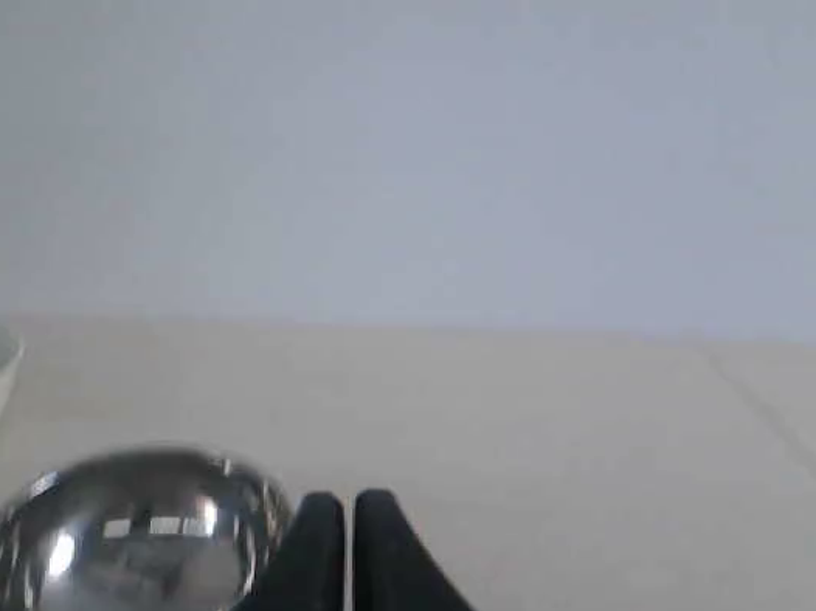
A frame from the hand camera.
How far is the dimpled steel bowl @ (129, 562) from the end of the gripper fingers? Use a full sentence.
Measured at the fingertips, my distance to the dimpled steel bowl @ (129, 562) is 0.276 metres.
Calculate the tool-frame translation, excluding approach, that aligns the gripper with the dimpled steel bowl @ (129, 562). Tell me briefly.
Go 0.104 metres left and 0.153 metres down.
